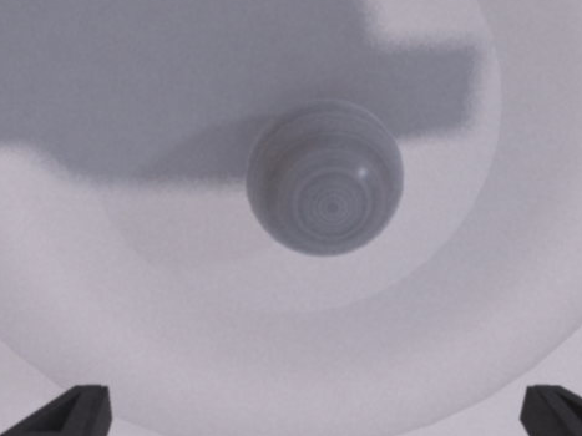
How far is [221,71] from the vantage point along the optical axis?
0.564ft

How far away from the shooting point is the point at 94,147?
0.178m

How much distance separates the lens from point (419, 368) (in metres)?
0.204

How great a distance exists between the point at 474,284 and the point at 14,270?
0.146m

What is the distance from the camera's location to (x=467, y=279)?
0.647ft

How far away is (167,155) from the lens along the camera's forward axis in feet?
0.592

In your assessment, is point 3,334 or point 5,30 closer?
point 5,30

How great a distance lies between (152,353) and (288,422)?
53mm

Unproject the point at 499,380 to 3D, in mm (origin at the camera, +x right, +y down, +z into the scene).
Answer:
(69, 54, 200)

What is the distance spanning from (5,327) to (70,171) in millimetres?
53

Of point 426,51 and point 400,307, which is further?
point 400,307

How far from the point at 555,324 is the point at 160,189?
0.435 ft

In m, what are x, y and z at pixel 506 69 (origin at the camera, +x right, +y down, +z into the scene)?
(0.062, -0.043, 0.176)

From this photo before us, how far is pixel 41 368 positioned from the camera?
0.620ft

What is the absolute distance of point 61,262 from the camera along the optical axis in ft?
0.606

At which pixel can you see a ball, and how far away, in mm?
(324,177), 142 mm

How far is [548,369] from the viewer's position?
224mm
